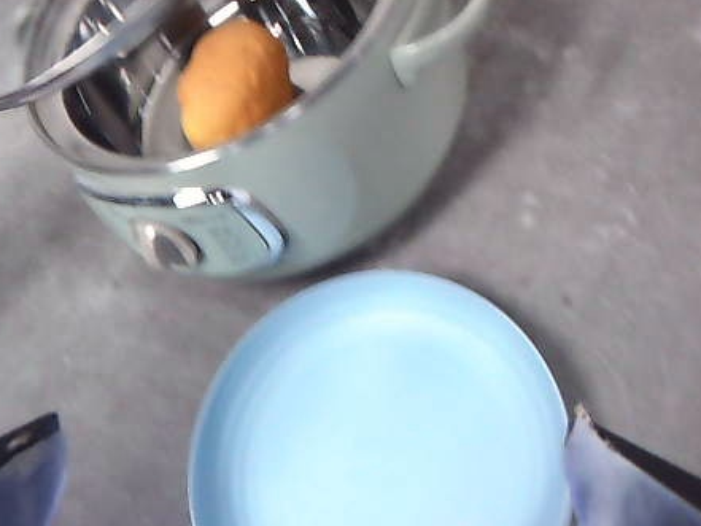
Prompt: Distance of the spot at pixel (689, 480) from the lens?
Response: 0.107 meters

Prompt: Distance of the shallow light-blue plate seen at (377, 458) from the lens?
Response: 0.377 meters

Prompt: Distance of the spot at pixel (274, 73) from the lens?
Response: 0.415 meters

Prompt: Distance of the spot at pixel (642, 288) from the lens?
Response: 0.377 meters

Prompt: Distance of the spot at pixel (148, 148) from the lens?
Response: 0.446 meters

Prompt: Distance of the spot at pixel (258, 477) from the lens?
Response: 0.394 meters

